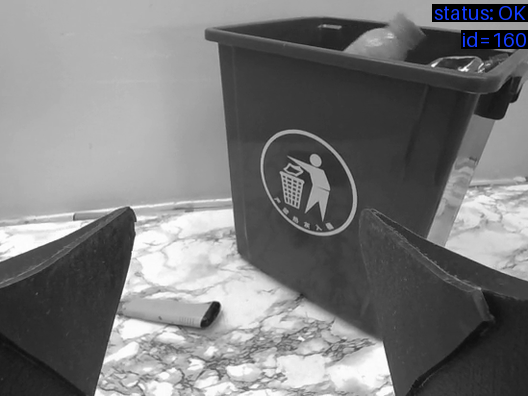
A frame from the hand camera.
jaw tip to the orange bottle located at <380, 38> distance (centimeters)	32.3
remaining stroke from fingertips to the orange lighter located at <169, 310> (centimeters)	8.8
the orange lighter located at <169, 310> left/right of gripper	left
